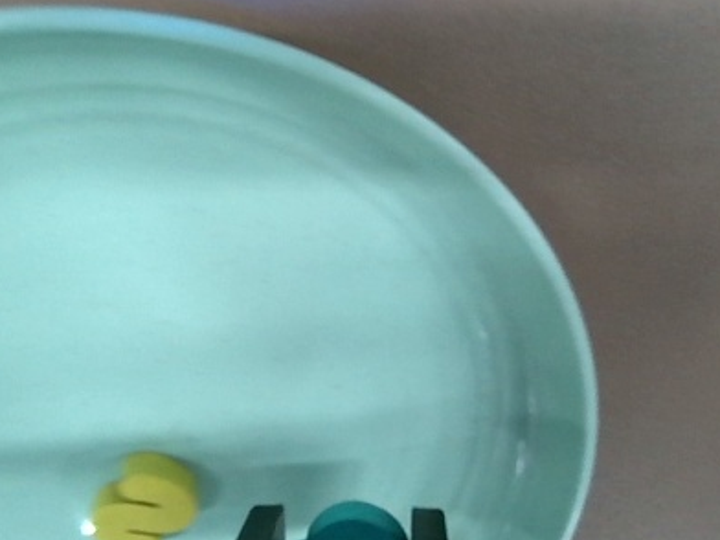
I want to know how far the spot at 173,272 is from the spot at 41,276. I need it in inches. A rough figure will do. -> 1
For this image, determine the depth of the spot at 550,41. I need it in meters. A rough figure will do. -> 0.15
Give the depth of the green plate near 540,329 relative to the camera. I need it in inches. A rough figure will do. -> 6
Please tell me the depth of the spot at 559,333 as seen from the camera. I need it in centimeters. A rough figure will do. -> 15
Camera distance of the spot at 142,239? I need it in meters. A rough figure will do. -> 0.15
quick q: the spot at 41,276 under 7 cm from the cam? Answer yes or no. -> No.
